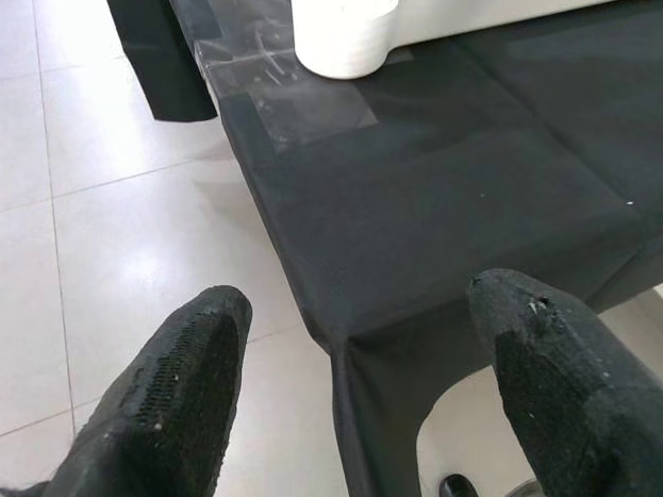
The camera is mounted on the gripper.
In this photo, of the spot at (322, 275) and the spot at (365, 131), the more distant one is the spot at (365, 131).
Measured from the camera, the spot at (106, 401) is 65 millimeters away.
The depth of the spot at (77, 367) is 811 millimeters.
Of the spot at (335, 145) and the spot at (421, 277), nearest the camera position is the spot at (421, 277).
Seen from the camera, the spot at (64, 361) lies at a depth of 818 millimeters.
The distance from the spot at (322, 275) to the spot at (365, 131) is 95 millimeters.
